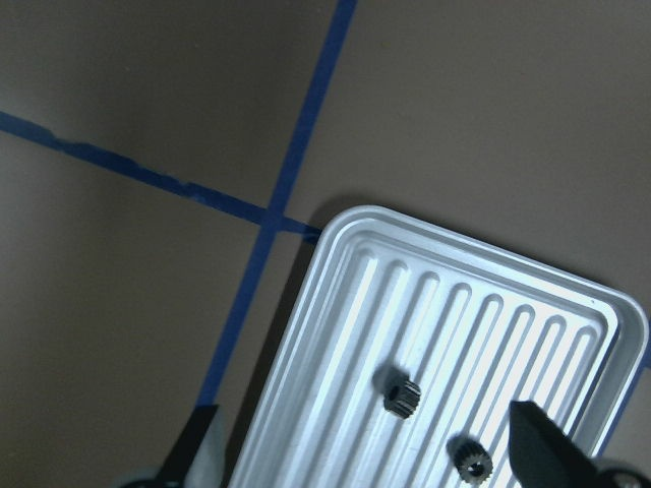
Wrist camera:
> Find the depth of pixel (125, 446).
11.4in
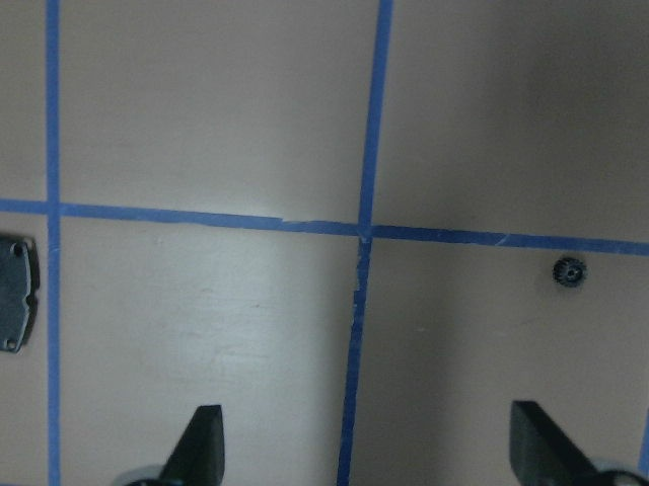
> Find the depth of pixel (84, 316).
14.6in
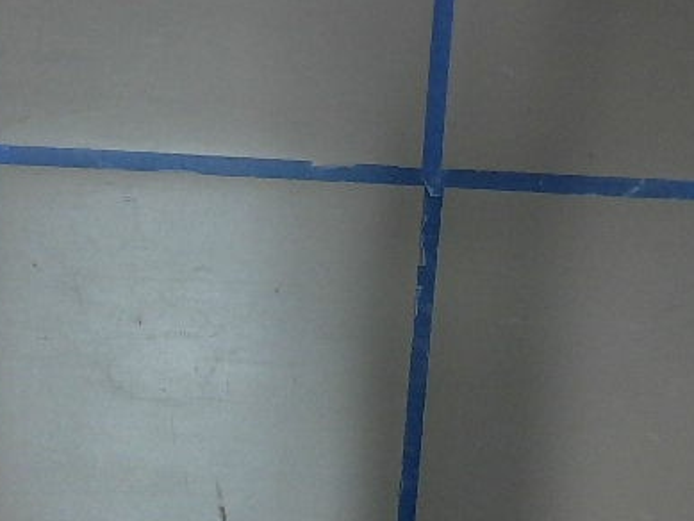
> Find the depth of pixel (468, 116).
16.9in
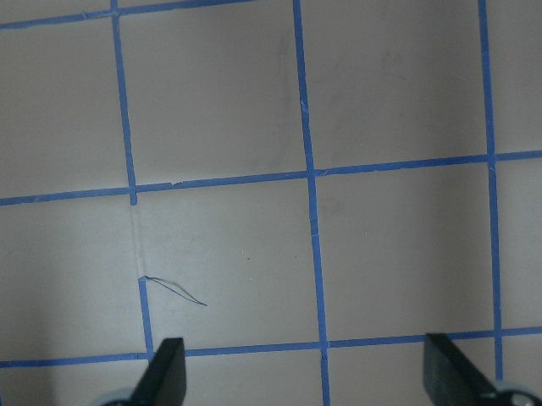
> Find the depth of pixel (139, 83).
21.0in
